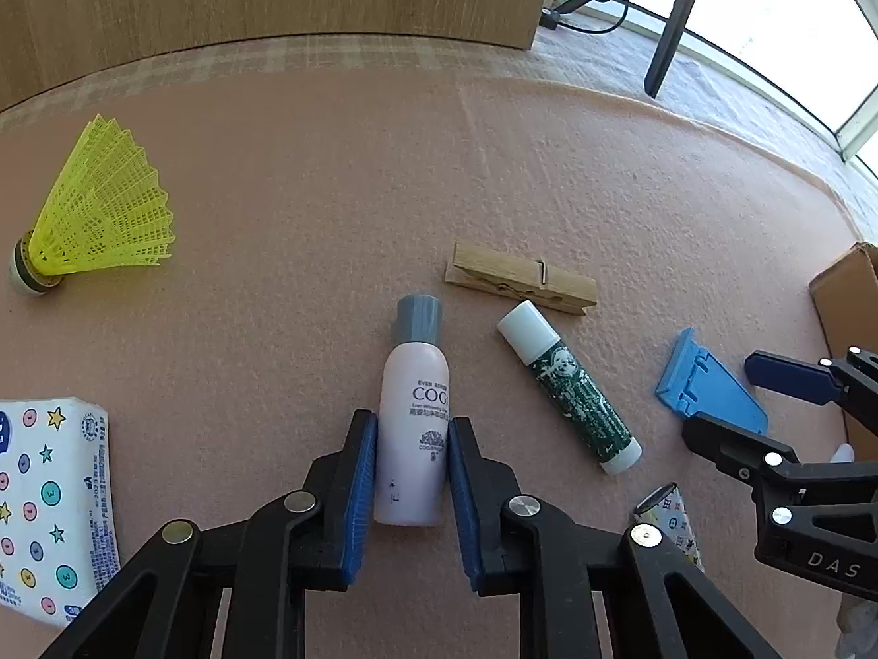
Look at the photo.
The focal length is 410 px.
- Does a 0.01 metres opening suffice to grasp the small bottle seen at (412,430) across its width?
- nope
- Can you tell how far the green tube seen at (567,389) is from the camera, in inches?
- Estimated at 5 inches.
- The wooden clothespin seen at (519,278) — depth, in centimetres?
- 14 centimetres from the camera.
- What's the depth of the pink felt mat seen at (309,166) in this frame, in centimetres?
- 17 centimetres, roughly.
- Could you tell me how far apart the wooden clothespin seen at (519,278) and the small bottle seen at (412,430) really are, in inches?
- roughly 3 inches
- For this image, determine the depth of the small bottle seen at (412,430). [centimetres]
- Estimated at 11 centimetres.
